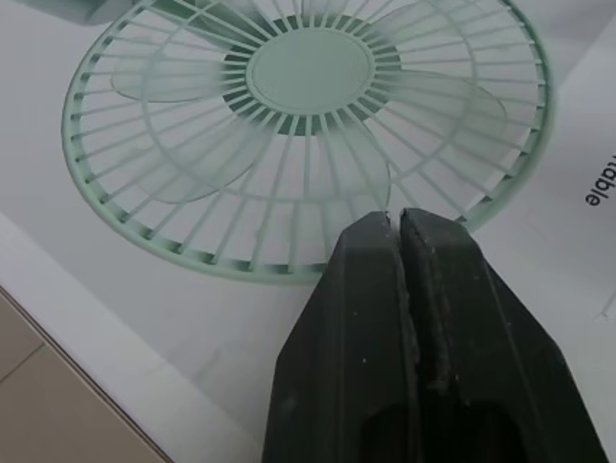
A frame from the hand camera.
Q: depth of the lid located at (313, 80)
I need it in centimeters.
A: approximately 12.6 centimetres
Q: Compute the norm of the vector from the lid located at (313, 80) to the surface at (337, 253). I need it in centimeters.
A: approximately 5.5 centimetres
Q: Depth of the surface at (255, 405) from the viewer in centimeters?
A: approximately 8.8 centimetres
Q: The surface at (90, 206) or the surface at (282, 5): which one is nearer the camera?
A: the surface at (90, 206)
